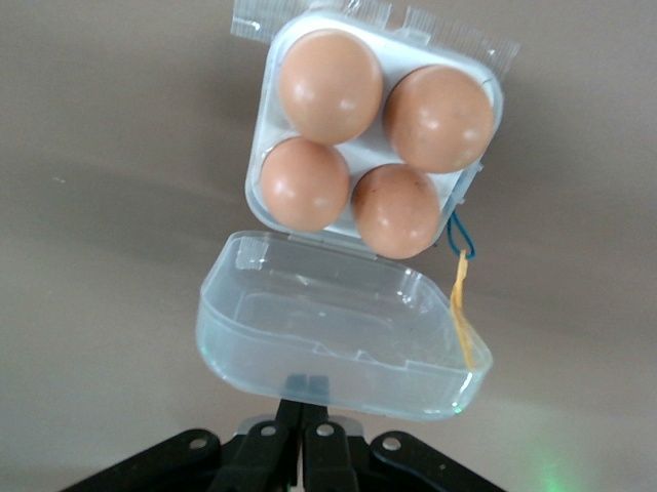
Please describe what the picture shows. The picture shows four brown eggs in a small plastic container with a translucent lid, resting on a plain greyish-brown surface in front of a black gripper.
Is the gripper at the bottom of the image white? No, it is black.
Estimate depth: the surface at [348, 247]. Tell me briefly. 21.7 centimetres or so.
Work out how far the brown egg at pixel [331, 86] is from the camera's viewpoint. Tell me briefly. About 14.9 centimetres.
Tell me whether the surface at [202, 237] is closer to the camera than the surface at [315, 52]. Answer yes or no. no
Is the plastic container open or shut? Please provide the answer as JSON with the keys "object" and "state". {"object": "plastic container", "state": "open"}
